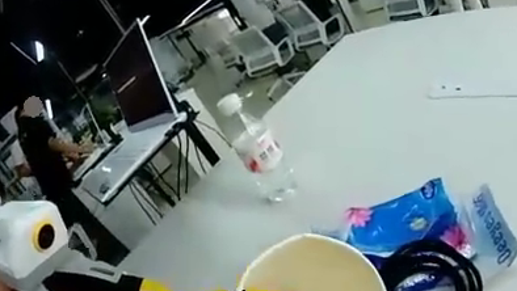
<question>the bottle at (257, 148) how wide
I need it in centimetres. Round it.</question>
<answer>About 5cm</answer>
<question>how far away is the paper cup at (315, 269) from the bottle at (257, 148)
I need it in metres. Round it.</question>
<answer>About 0.27m</answer>
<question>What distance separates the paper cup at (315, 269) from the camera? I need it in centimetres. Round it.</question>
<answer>About 11cm</answer>
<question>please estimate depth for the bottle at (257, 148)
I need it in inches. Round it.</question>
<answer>About 15in</answer>
